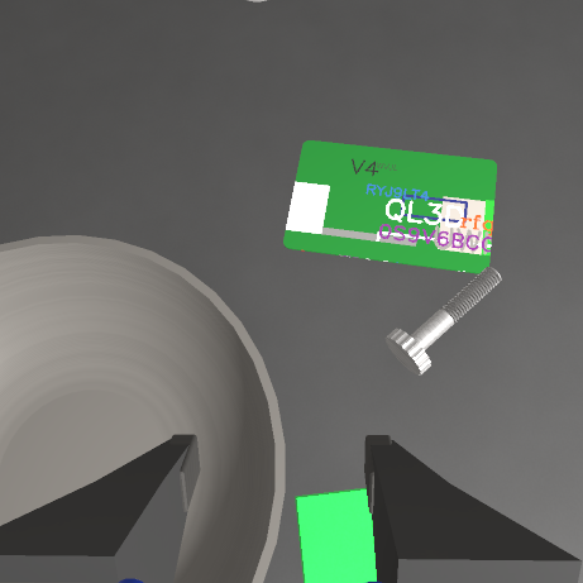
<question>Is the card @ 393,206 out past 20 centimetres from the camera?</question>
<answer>yes</answer>
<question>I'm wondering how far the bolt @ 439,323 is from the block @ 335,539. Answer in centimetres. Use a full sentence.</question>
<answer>The 3D distance between the block @ 335,539 and the bolt @ 439,323 comes to 8.6 centimetres.</answer>
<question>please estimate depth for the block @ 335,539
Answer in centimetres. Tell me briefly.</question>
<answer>The camera is separated from the block @ 335,539 by 17.8 centimetres.</answer>
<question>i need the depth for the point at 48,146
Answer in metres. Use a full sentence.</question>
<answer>Measured from the camera, the point at 48,146 is 0.274 metres away.</answer>
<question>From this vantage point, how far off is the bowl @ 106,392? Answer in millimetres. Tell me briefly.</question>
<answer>From the lens, the bowl @ 106,392 is about 226 millimetres away.</answer>
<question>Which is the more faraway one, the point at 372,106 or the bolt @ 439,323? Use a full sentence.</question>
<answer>Between the point at 372,106 and the bolt @ 439,323, the greater distance from the camera belongs to the point at 372,106.</answer>
